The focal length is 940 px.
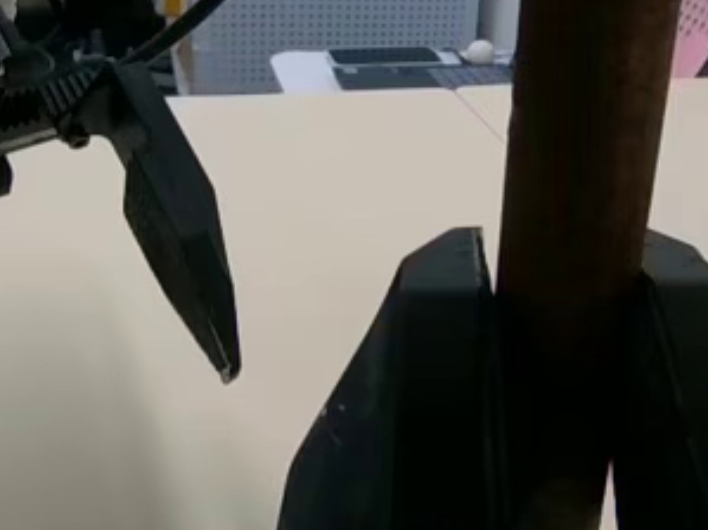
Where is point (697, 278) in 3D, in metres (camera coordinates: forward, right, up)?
(0.076, 0.028, -0.001)

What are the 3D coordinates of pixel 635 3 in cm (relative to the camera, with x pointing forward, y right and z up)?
(6.6, 2.1, 1.9)

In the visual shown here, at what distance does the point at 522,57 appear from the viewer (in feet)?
0.236

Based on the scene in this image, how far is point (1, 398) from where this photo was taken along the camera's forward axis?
339 millimetres

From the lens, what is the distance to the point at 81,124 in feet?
0.679

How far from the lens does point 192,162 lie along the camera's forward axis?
0.619ft

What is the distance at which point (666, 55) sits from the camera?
69 mm

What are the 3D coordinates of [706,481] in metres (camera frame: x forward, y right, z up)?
(0.061, 0.023, -0.014)

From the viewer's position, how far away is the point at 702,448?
62 millimetres

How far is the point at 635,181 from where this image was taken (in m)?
0.072

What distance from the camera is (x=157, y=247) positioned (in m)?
0.191

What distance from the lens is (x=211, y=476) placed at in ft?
1.025
